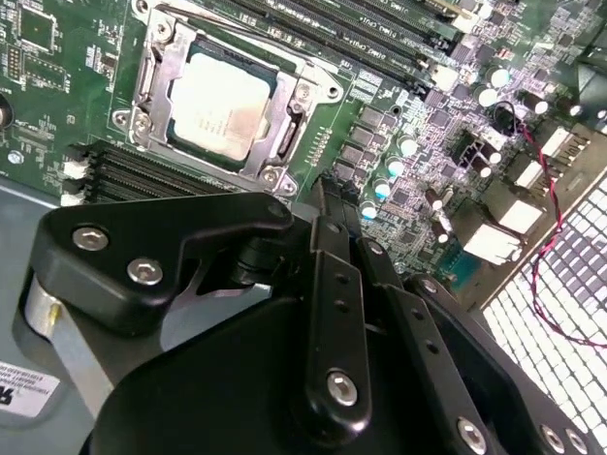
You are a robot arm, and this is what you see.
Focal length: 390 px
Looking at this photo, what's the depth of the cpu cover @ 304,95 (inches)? 7.2 in.
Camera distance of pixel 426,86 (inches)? 6.6 in.
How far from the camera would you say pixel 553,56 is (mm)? 172 mm.
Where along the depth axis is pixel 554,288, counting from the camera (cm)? 16.6 cm.
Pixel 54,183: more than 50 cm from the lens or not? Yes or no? No.
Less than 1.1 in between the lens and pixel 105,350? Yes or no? No.
